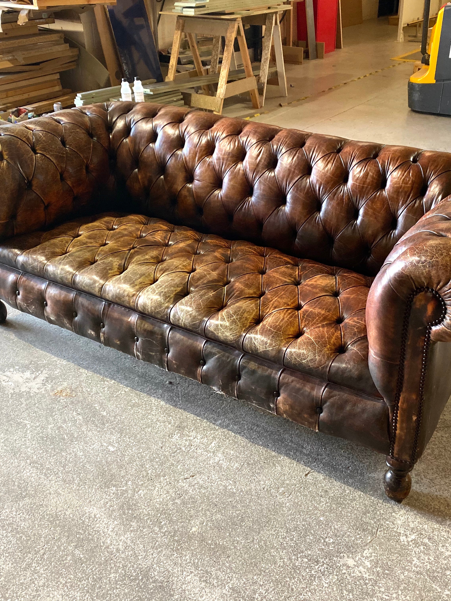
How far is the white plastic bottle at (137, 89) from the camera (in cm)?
434.8
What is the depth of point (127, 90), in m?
4.258
